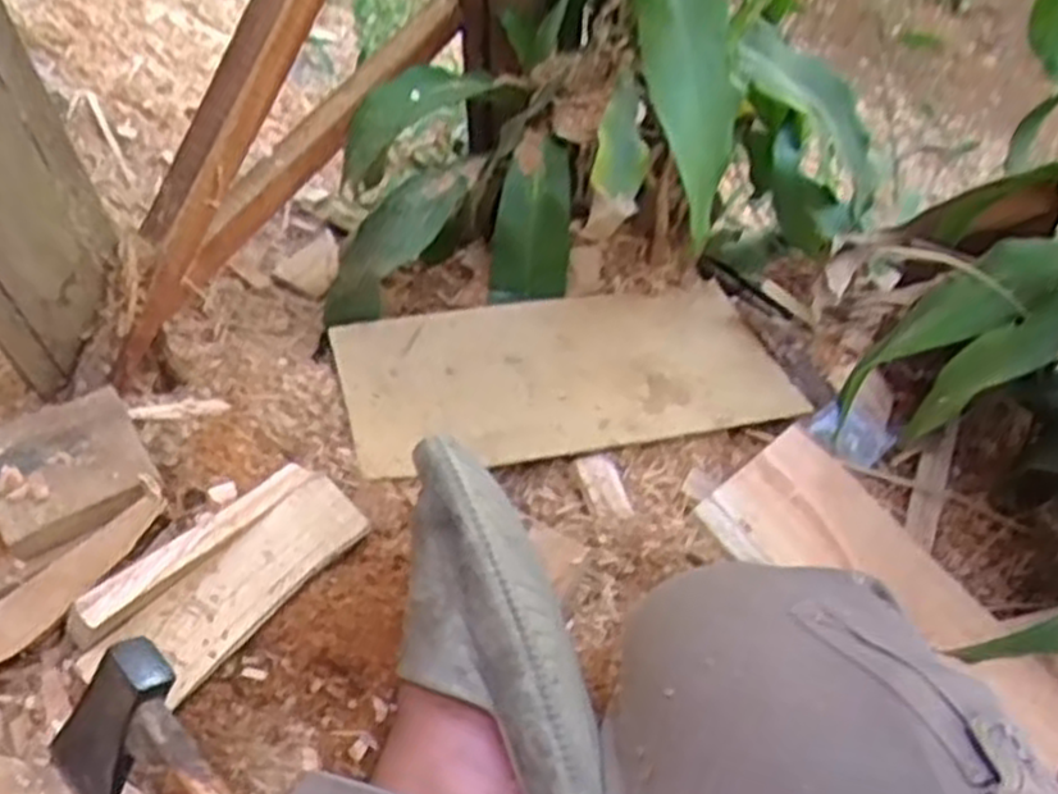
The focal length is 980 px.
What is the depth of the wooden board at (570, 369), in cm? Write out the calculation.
Edge pixels: (347, 420), (781, 366)
Real size ≈ 40.5 cm
Size in the image = √((781 − 347)² + (420 − 366)²) = 437 px
Depth = focal length × real size / size in the image = 980 × 40.5 / 437 = 90.8 cm
